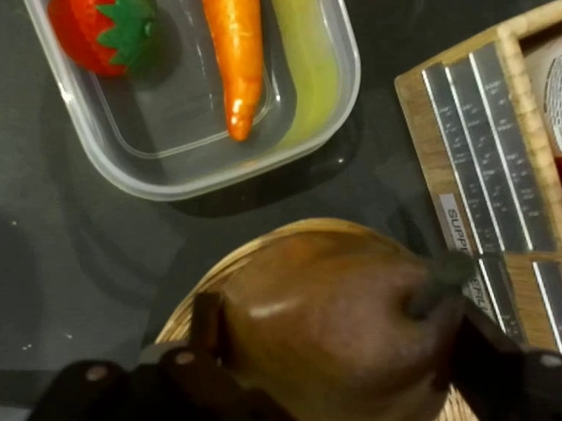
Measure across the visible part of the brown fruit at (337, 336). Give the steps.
Actual size ≈ 5.6 cm
Edges: (225, 316), (447, 356)
Size in the image = sqrt((447 - 225)^2 + (356 - 316)^2) = 226 px
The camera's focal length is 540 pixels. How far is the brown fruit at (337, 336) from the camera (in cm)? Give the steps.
Distance from the camera = focal length * actual size / size in the image = 540 * 5.6 / 226 = 13.4 cm
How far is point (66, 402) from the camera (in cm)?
10.3
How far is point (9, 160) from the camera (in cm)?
25.3
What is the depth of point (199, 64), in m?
0.27
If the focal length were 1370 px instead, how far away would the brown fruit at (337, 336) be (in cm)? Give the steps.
Distance from the camera = focal length * actual size / size in the image = 1370 * 5.6 / 226 = 33.9 cm
